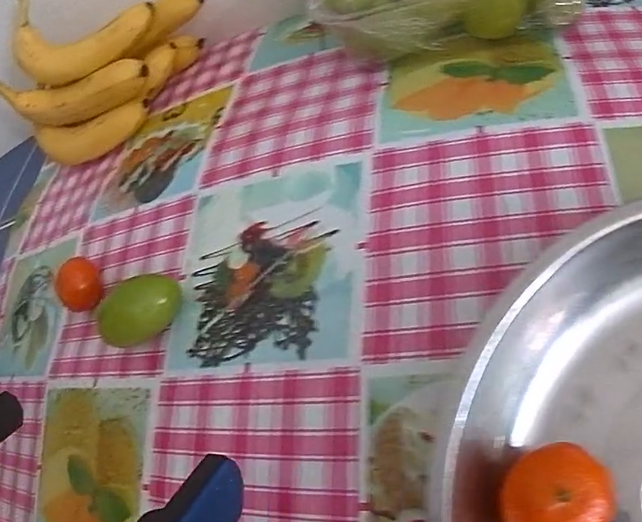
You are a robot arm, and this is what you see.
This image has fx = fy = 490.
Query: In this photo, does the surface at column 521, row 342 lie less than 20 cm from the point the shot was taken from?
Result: yep
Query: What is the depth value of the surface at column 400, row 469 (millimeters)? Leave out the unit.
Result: 184
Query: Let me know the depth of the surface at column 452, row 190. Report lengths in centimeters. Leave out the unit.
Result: 23.9
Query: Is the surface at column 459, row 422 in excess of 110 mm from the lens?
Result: yep
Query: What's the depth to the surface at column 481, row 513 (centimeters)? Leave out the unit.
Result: 14.7
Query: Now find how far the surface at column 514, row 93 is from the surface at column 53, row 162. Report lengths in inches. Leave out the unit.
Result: 19.3
